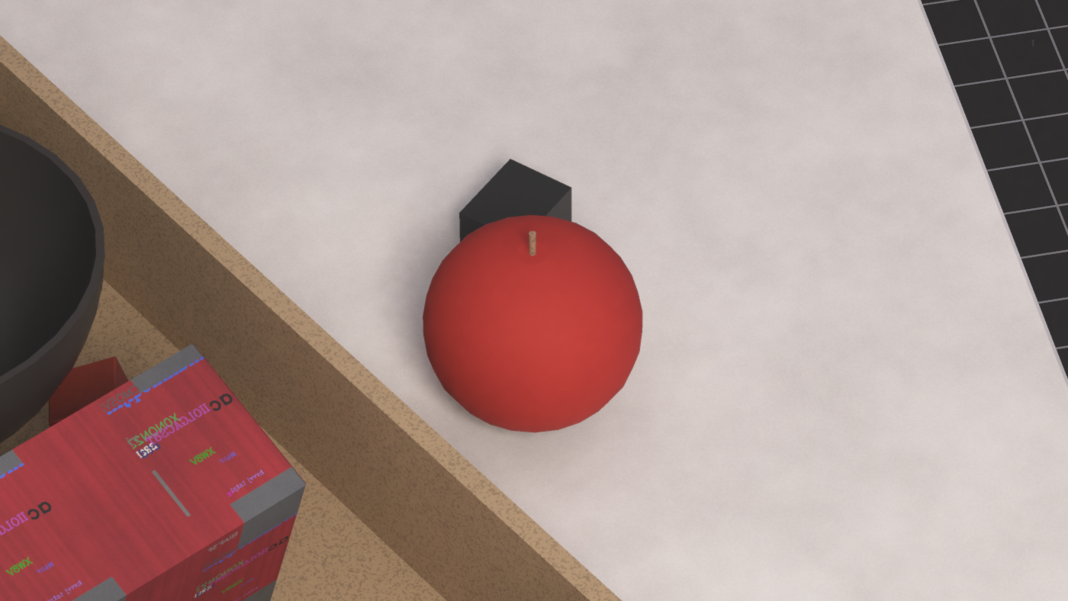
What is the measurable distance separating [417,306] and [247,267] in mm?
108

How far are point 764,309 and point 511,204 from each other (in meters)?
0.104

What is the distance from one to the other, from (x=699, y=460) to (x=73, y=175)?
9.87 inches

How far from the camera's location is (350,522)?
1718 mm

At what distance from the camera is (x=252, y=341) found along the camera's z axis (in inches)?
67.65

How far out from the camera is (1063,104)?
3.082 m

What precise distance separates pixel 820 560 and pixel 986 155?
1.366m

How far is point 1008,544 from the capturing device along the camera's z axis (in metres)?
1.715

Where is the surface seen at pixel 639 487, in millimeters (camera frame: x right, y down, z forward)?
(38, 68, 1733)

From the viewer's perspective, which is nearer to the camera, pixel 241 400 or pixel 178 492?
pixel 178 492

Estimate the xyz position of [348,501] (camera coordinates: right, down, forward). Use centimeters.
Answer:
(-6.7, 7.2, 172.0)

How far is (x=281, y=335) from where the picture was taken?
169.5 cm

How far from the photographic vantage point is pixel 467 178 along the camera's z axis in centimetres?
184.2

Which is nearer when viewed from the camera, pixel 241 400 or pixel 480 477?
pixel 480 477

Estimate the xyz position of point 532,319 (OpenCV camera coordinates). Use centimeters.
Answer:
(0.0, 0.7, 170.0)

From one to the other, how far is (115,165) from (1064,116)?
1.423 meters

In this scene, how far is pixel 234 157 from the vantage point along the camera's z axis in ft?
6.070

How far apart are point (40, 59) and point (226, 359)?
0.664ft

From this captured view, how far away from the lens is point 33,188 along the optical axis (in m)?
1.715

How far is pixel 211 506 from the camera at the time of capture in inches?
63.05
